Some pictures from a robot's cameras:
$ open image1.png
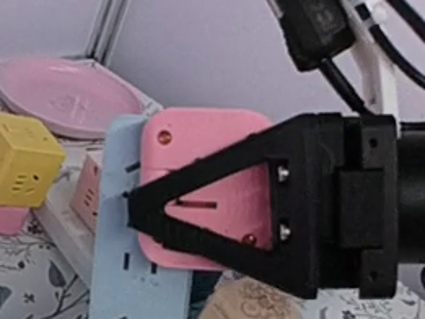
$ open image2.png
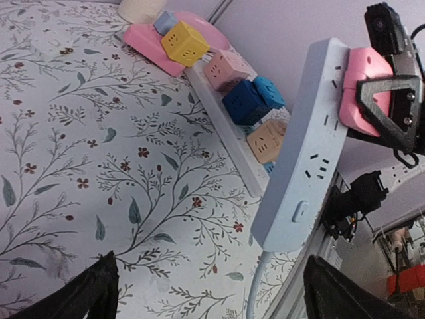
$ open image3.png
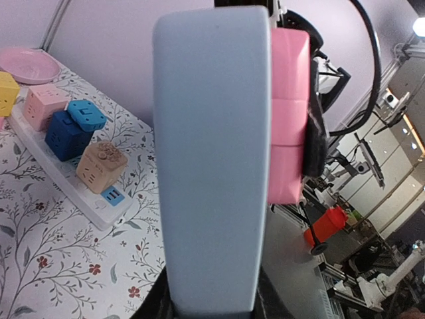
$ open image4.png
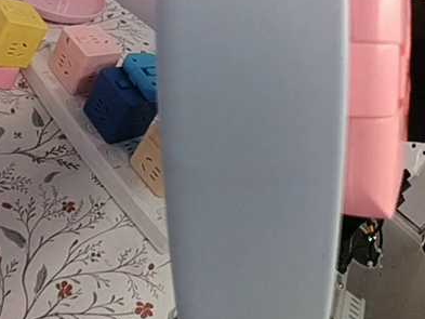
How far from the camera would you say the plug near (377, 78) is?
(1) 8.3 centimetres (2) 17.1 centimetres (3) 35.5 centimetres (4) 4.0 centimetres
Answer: 1
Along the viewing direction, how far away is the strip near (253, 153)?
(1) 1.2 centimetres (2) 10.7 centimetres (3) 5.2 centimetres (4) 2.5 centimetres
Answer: 3
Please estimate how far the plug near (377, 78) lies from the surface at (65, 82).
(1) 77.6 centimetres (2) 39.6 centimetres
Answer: 2
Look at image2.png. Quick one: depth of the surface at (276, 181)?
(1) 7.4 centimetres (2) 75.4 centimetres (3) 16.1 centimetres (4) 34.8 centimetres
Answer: 3
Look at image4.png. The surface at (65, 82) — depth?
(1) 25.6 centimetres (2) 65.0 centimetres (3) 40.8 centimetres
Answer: 3
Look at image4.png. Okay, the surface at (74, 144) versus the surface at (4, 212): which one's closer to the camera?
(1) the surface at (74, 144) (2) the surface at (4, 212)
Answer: 2
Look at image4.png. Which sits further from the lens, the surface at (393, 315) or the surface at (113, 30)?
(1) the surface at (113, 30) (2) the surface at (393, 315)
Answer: 1
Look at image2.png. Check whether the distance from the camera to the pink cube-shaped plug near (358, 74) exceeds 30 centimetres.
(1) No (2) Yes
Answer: 1
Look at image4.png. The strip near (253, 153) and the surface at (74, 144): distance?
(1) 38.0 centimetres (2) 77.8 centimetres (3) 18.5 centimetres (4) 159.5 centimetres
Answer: 1
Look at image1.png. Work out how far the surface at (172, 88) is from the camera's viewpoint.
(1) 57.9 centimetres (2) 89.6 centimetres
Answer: 2
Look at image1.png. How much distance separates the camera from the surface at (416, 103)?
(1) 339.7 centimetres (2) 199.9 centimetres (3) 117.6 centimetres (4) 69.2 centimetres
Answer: 4
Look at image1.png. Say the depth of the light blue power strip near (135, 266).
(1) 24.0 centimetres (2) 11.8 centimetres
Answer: 1
